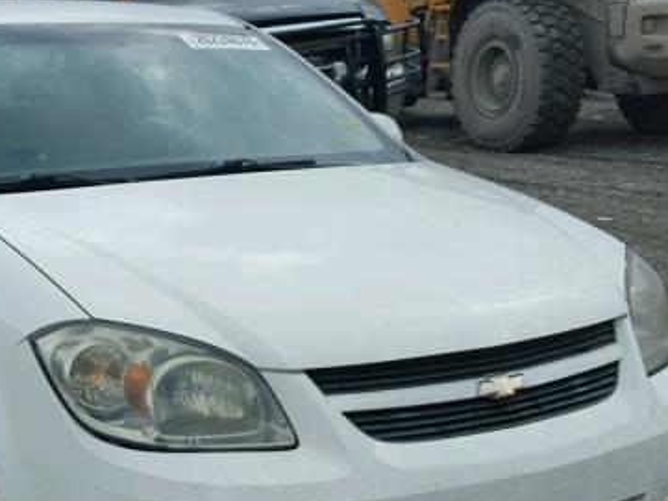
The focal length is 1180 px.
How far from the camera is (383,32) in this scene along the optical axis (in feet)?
31.7

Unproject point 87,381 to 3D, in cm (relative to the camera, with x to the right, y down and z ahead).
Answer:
(-50, 27, 239)

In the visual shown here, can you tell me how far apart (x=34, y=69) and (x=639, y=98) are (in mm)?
9333

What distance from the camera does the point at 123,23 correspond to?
4025mm

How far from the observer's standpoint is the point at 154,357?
2.40 m

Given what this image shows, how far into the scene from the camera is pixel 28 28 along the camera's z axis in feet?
12.5

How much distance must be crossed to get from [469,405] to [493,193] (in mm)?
1209

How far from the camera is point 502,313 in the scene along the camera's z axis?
8.58 ft

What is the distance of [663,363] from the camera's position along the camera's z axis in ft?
9.71

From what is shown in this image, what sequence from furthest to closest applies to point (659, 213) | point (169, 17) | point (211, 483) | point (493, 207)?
point (659, 213) → point (169, 17) → point (493, 207) → point (211, 483)

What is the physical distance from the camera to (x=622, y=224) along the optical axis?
7.76 metres

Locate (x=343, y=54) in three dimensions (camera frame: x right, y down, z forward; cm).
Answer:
(6, -146, 897)

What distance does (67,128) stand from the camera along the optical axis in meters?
3.50

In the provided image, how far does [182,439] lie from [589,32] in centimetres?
886

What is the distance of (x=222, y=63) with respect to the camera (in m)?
4.03

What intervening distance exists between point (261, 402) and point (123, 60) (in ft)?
5.90

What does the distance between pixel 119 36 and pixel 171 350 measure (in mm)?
1819

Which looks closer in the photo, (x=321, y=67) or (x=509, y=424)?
(x=509, y=424)

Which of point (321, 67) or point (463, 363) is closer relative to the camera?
point (463, 363)

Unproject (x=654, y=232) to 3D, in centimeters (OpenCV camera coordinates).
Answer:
(198, -11, 754)

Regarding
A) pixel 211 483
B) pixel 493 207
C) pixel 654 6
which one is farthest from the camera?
pixel 654 6

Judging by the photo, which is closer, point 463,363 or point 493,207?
point 463,363

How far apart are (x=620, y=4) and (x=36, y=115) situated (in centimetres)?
745
